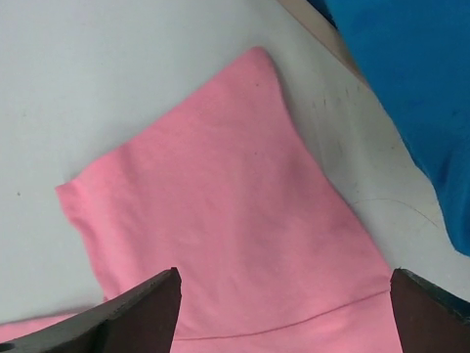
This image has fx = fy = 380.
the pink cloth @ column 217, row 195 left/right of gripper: Left
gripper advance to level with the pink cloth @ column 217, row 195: 9.8 cm
